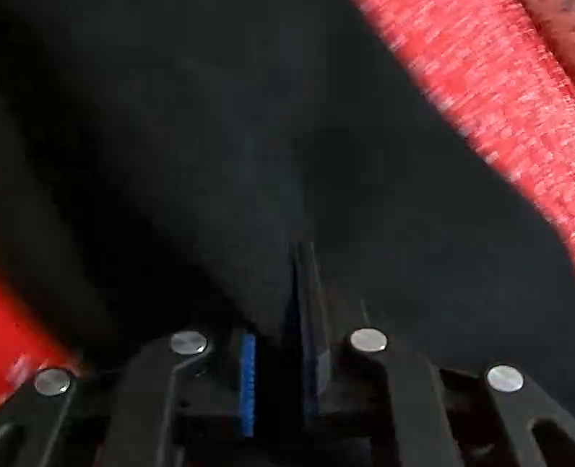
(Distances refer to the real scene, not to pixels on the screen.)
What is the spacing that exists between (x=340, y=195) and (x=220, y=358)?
11.6 centimetres

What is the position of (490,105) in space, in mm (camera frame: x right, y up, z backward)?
(213, 126, -413)

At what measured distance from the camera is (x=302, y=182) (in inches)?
6.73

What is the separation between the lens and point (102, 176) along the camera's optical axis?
0.344 ft

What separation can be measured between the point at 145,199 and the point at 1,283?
0.044 m

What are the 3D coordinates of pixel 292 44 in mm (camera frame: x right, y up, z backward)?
(3, 81, -180)

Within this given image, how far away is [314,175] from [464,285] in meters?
0.094

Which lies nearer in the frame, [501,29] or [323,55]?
[323,55]

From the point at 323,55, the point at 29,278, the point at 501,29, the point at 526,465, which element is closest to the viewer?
the point at 526,465

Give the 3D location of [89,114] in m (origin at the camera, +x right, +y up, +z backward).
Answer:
(-0.052, 0.029, -0.105)

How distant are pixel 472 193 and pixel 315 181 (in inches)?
4.11

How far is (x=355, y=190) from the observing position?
7.36 inches

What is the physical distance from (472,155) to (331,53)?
107 millimetres

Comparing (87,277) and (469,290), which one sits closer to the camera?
(87,277)

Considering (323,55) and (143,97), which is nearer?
(143,97)

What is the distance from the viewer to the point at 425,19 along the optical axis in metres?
0.396

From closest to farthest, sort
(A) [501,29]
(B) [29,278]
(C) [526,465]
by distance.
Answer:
1. (C) [526,465]
2. (B) [29,278]
3. (A) [501,29]

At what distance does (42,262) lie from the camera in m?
0.099

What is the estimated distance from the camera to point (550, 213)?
405 millimetres

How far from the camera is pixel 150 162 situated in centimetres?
10.8

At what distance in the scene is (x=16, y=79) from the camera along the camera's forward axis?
0.336ft

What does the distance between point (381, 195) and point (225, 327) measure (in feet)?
0.414

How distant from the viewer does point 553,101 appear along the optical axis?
2.054ft
